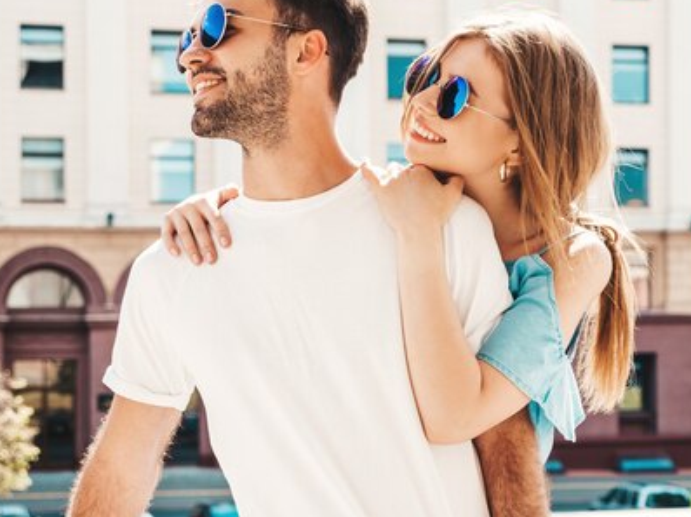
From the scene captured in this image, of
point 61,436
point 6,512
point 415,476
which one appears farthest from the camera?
point 61,436

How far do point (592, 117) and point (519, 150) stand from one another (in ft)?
0.55

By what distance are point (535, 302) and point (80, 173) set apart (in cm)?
3421

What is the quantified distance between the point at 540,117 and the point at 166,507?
30214 millimetres

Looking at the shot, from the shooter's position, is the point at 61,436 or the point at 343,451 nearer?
the point at 343,451

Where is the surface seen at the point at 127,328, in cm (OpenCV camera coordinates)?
(-45, 14, 290)

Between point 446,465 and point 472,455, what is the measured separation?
61 millimetres

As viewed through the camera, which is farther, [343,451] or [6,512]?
[6,512]

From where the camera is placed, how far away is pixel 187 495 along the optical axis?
33.5m

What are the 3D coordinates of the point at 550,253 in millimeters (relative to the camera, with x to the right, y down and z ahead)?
(417, -11, 2816)

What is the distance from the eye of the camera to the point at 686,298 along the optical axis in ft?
126

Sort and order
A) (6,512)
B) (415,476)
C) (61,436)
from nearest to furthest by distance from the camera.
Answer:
(415,476) < (6,512) < (61,436)

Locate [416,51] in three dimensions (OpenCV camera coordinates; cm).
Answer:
(197, -569, 3850)

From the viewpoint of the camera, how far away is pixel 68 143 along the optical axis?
118 feet

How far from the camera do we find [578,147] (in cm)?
290

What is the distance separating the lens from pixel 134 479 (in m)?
2.91

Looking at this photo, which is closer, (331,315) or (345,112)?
(331,315)

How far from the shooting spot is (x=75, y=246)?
35.8 metres

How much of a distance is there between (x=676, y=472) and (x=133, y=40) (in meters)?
18.4

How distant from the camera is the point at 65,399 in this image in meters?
35.8

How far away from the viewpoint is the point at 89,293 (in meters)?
35.6

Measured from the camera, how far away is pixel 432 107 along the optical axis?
9.57ft

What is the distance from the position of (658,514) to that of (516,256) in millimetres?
13496
